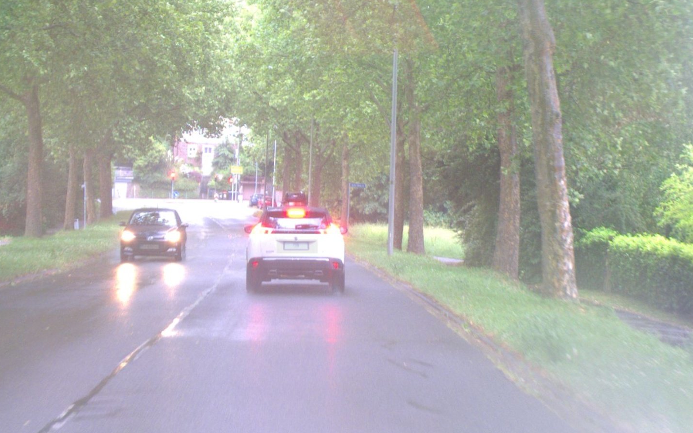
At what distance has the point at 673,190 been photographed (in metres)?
59.1

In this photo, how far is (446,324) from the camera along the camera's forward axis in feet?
68.1

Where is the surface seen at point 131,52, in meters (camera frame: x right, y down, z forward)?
(-6.31, -4.77, 48.63)

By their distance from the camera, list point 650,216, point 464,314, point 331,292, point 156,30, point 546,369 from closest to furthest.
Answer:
point 546,369, point 464,314, point 331,292, point 156,30, point 650,216

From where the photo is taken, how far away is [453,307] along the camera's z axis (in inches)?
959

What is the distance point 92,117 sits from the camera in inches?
2709

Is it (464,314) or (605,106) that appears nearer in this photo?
(464,314)

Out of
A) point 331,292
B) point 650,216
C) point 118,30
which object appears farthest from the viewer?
point 650,216

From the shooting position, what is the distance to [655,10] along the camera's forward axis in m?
29.0

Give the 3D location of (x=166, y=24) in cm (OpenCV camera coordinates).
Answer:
(-526, -556, 4840)

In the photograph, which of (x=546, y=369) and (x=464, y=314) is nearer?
(x=546, y=369)

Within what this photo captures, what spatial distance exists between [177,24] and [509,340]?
31.6 m

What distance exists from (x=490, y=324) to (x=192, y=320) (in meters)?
3.71

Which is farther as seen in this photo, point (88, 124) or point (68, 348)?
point (88, 124)

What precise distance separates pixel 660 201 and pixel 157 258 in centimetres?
2631

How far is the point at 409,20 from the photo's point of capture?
46.2m

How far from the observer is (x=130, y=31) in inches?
1814

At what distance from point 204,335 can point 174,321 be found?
296 cm

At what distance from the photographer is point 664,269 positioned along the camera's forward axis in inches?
1926

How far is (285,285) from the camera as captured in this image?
2861 cm

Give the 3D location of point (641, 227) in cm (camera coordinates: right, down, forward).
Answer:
(1102, 42, 6182)

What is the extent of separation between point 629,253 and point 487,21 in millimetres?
18797

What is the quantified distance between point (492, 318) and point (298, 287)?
322 inches
